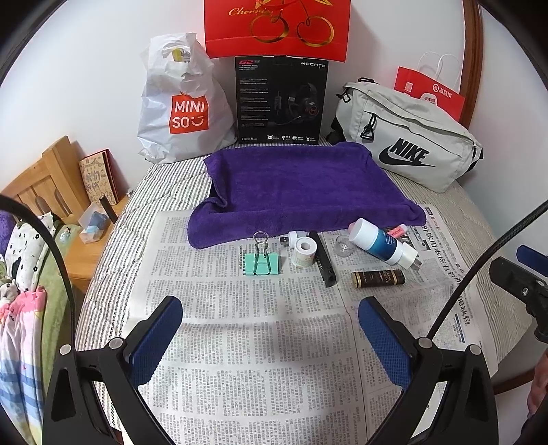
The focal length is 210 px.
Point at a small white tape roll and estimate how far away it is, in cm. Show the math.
Position in the image: (305, 249)
Endpoints: (299, 268), (308, 237)
Apparent span = sqrt((308 - 299)^2 + (268 - 237)^2) = 32 px
True span: about 4.0 cm
Distance = focal length * true span / apparent span = 210 * 4.0 / 32 = 26.2 cm
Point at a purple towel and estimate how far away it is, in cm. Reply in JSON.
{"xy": [274, 190], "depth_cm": 36.4}
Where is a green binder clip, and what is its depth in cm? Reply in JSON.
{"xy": [257, 263], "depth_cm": 25.9}
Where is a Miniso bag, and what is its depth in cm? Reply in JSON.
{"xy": [187, 119], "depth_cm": 35.8}
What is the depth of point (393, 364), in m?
0.065
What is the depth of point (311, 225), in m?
0.299
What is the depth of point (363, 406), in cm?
15.0
